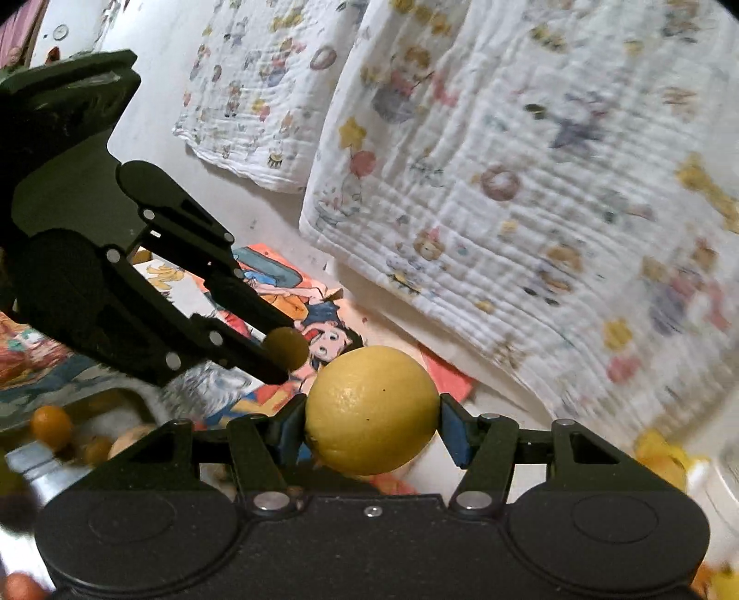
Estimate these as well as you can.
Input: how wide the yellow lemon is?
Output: approximately 5.4 centimeters
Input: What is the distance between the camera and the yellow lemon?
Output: approximately 11.8 centimeters
